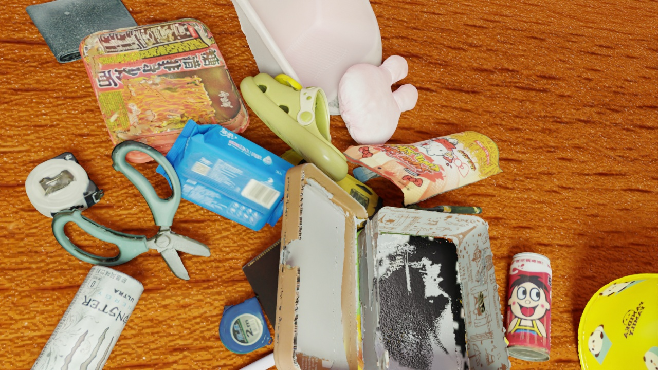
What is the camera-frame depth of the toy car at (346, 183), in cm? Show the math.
Edges: (290, 149), (378, 209)
Physical size parallel to the image plane: about 14.1 cm
Size in pixels = sqrt((378 - 290)^2 + (209 - 149)^2) = 107 px
Focal length: about 470 px
Distance from the camera = focal length * physical size / size in pixels = 470 * 14.1 / 107 = 61.9 cm
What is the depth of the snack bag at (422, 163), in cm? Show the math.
Edges: (352, 161), (495, 143)
Physical size parallel to the image plane: about 19.6 cm
Size in pixels = sqrt((495 - 352)^2 + (161 - 143)^2) = 144 px
Distance from the camera = focal length * physical size / size in pixels = 470 * 19.6 / 144 = 64.0 cm
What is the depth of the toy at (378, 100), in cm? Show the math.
Edges: (384, 60), (384, 143)
Physical size parallel to the image plane: about 12.2 cm
Size in pixels = 143 - 60 = 83 px
Distance from the camera = focal length * physical size / size in pixels = 470 * 12.2 / 83 = 69.1 cm
